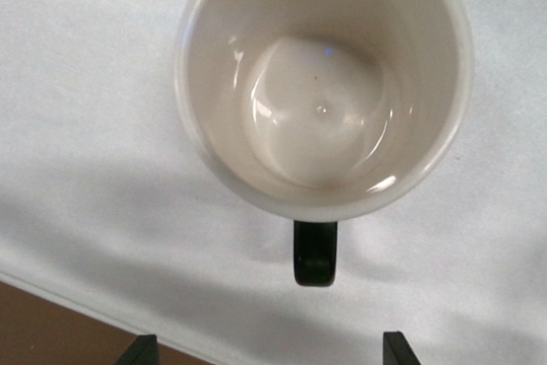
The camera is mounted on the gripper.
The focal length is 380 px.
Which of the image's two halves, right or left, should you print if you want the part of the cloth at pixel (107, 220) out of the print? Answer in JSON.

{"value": "right"}

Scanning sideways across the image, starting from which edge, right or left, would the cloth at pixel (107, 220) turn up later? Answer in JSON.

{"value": "right"}

